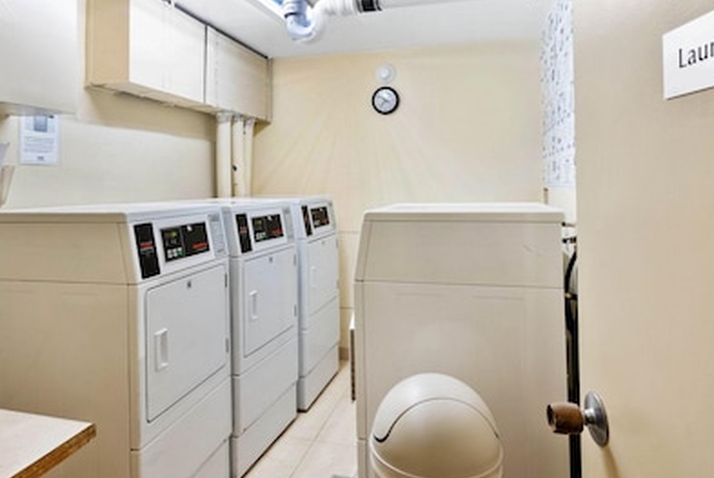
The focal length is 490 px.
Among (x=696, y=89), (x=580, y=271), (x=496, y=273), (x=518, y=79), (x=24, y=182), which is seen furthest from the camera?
(x=518, y=79)

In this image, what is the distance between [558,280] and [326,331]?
213 centimetres

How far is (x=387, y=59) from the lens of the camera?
378 cm

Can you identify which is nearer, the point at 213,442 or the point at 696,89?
the point at 696,89

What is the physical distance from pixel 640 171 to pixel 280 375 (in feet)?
7.95

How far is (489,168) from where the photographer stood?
3.70 meters

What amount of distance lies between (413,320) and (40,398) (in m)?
1.36

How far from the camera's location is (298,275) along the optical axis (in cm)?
310

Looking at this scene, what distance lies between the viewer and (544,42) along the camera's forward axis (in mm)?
3245

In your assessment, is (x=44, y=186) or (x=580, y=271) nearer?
(x=580, y=271)

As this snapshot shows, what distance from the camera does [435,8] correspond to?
2904mm

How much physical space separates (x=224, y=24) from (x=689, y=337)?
318 cm

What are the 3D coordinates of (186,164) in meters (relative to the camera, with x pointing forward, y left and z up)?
(3.41, 1.20, 0.53)

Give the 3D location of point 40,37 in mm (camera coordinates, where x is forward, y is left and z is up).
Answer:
(1801, 1204, 770)

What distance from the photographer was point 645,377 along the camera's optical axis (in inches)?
30.6

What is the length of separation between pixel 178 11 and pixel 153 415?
2.18 metres

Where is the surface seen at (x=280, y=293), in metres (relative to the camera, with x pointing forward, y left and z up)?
(2.84, 0.44, -0.30)

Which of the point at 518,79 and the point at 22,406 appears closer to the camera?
the point at 22,406

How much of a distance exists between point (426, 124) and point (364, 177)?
639 millimetres

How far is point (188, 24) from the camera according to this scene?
9.32ft

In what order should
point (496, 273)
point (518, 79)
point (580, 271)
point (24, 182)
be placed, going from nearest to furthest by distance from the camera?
point (580, 271) < point (496, 273) < point (24, 182) < point (518, 79)

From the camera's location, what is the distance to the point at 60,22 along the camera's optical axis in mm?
1879

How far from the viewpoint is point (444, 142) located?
3769 mm
